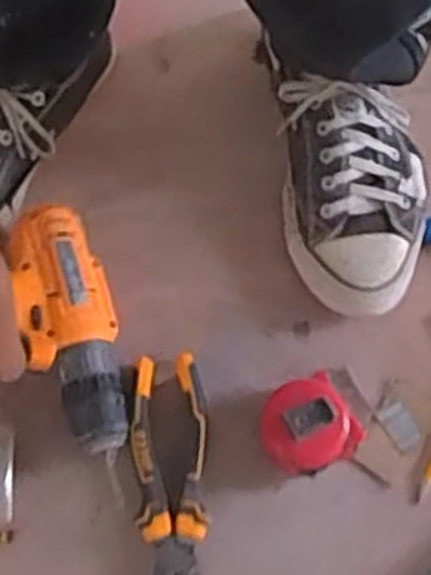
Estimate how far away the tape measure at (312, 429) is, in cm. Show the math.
Edge pixels: (278, 387), (332, 464)
Actual size ≈ 6.7 cm
Size in the image = sqrt((332 - 278)^2 + (464 - 387)^2) = 94 px
Focal length ≈ 920 px
Depth = focal length * actual size / size in the image = 920 * 6.7 / 94 = 65.6 cm
